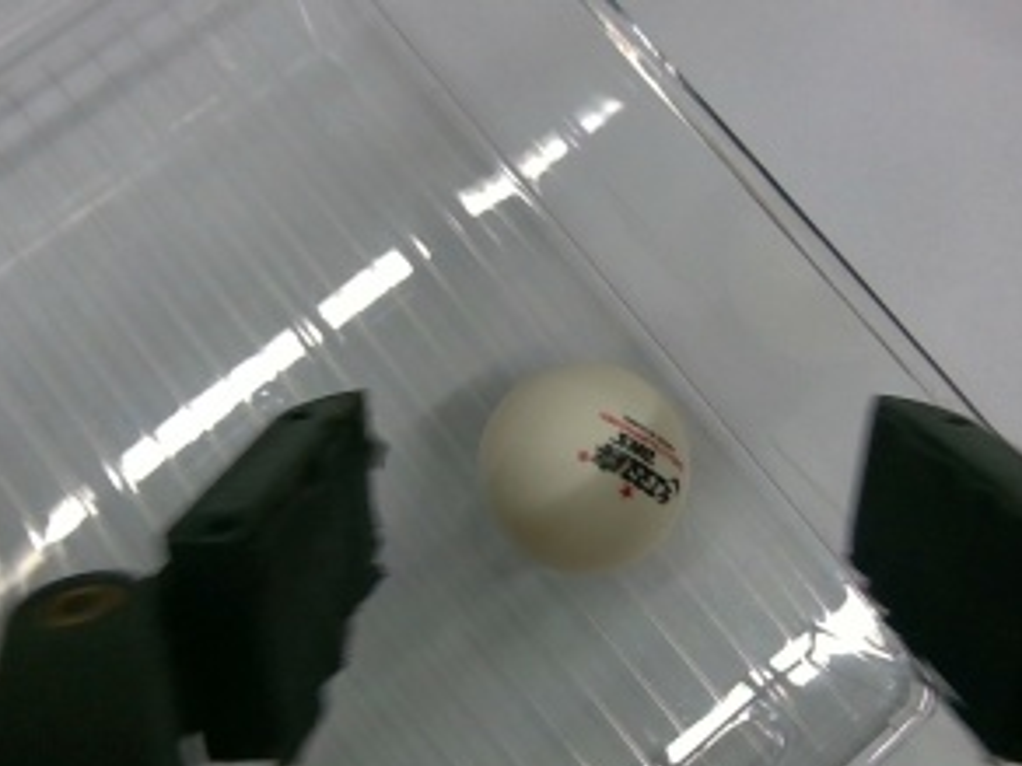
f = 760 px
Looking through the camera, the white ping-pong ball is about 12.6 centimeters away.
For the white ping-pong ball, the width is 3.7 centimeters.
